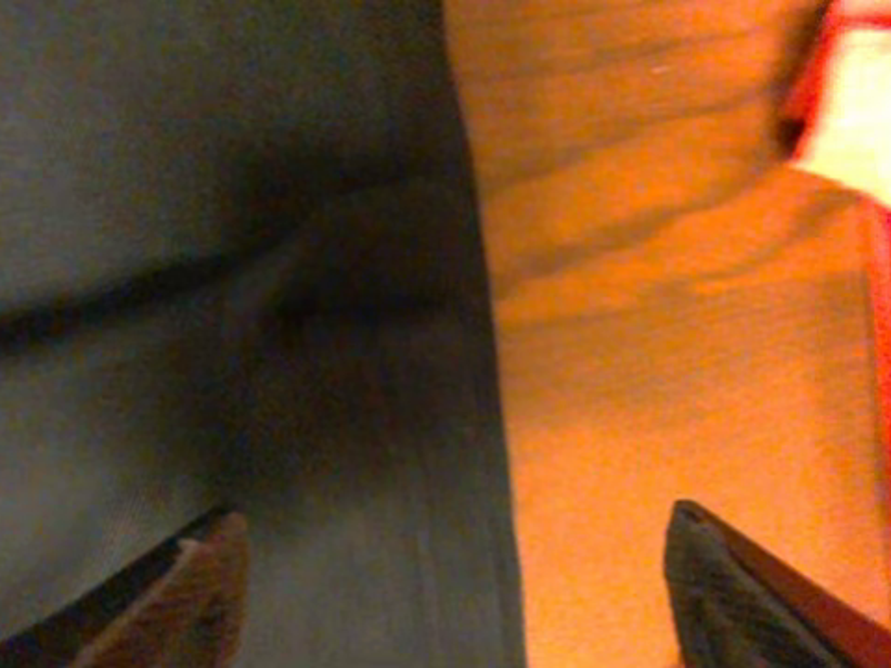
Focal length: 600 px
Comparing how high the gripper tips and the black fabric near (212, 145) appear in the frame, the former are lower.
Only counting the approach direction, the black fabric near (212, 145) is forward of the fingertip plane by 0.066 m.
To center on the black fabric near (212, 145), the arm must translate left.
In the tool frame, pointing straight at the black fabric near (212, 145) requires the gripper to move up.
